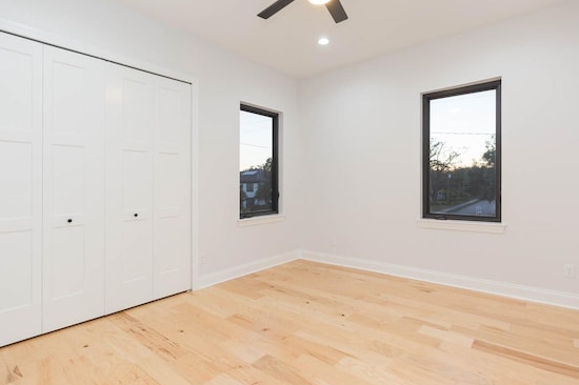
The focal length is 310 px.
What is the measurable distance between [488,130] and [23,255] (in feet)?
14.5

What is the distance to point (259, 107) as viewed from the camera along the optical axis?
4.35 meters

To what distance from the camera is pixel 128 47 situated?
2980 mm

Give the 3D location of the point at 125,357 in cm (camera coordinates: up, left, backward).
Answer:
(-110, 109, -218)

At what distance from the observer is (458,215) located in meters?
3.54

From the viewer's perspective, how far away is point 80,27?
268 centimetres

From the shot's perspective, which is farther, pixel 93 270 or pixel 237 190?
pixel 237 190

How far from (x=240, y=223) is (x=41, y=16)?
8.78 feet

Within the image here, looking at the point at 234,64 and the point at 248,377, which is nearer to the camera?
the point at 248,377

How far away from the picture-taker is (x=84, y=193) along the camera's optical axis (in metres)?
2.71

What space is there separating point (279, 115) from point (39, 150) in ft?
9.66

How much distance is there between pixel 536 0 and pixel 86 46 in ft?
13.1

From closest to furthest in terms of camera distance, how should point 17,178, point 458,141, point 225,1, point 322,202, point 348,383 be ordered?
1. point 348,383
2. point 17,178
3. point 225,1
4. point 458,141
5. point 322,202

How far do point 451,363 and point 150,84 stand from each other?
3407 millimetres

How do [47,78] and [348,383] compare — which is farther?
[47,78]

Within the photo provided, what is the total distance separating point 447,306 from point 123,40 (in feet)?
12.8

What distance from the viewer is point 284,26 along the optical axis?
3256mm

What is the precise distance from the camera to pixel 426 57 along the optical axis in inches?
142

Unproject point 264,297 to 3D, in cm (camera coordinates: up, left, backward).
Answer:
(-106, 25, -325)

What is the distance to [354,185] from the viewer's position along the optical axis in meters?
4.30

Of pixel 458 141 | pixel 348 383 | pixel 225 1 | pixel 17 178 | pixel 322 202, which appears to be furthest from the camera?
pixel 322 202

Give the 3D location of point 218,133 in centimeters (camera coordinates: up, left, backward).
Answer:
(71, 84, -374)

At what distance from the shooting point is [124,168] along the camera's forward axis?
2.96 m
